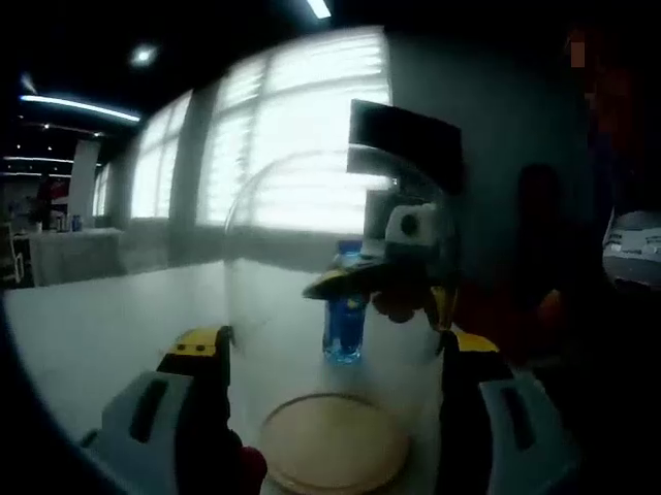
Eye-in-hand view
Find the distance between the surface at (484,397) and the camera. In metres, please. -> 0.05 metres
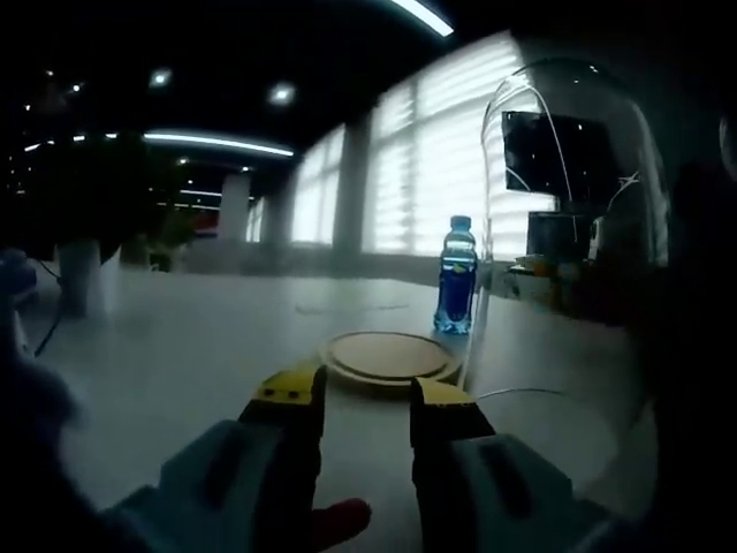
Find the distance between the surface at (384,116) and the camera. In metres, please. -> 2.34 metres
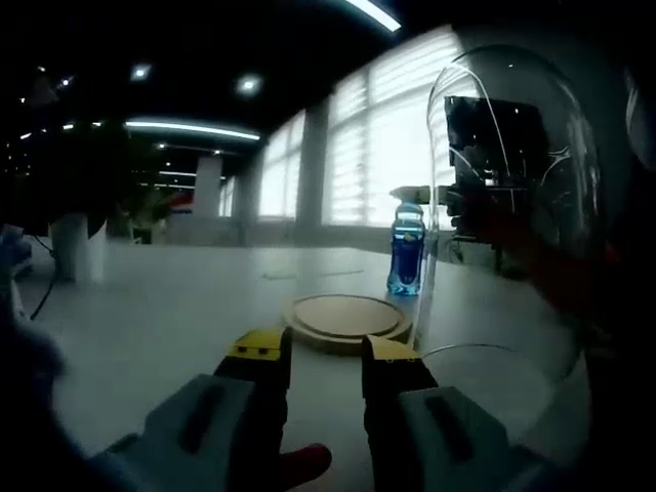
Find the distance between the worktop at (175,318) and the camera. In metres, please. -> 0.22 metres
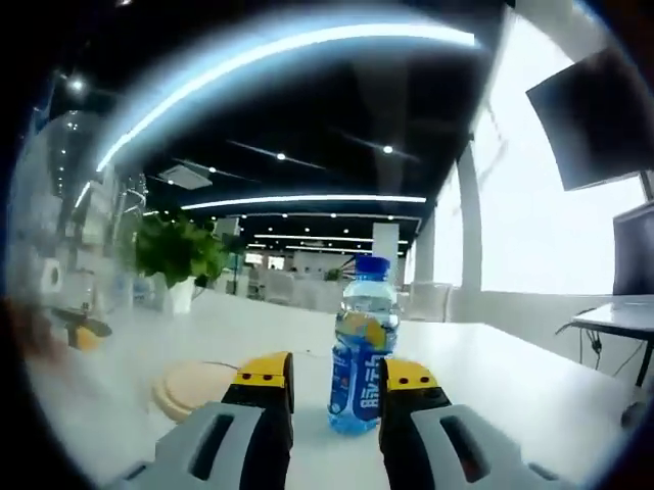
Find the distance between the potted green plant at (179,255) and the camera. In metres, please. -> 0.51 metres
